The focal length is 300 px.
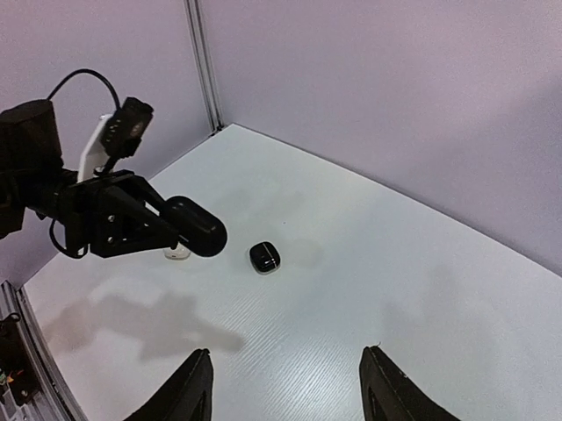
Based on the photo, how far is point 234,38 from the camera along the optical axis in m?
0.612

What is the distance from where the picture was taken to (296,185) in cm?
63.1

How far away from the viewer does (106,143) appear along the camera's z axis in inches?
8.68

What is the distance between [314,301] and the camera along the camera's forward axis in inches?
17.68

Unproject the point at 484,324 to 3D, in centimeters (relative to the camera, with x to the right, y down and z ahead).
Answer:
(32.6, 18.5, 38.4)

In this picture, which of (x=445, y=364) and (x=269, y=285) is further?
(x=269, y=285)

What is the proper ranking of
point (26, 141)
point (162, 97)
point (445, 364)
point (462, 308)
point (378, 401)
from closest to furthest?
point (378, 401), point (26, 141), point (445, 364), point (462, 308), point (162, 97)

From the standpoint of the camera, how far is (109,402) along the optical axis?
1.109 feet

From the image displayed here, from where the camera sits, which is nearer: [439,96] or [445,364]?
[445,364]

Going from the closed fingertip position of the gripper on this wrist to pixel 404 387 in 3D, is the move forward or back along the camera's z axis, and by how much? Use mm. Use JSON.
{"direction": "back", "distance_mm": 29}

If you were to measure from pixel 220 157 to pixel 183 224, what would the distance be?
50.8cm

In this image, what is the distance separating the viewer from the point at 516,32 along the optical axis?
0.274 meters

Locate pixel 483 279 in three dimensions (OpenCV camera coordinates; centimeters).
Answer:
(35.5, 12.3, 43.8)

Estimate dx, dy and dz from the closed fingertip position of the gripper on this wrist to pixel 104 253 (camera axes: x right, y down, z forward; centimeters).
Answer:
(-15.8, -1.4, 13.9)

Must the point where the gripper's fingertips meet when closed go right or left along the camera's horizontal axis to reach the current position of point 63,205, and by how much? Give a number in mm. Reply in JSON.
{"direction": "left", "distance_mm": 188}

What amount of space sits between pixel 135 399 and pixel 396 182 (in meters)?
0.622

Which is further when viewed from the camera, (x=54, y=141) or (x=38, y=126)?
(x=54, y=141)

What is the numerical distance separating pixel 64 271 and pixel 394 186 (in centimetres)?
73.1

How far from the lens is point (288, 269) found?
0.493 m

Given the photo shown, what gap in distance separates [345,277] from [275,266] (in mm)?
117

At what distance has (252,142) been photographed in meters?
0.756

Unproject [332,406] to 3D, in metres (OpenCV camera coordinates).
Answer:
(0.066, 0.262, 0.336)

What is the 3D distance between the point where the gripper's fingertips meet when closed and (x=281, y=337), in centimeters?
34.6

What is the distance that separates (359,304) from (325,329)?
0.220 ft

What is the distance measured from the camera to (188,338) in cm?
41.5

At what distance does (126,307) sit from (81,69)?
48.6 centimetres

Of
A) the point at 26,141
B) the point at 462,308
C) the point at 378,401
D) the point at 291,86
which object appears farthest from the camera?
the point at 291,86
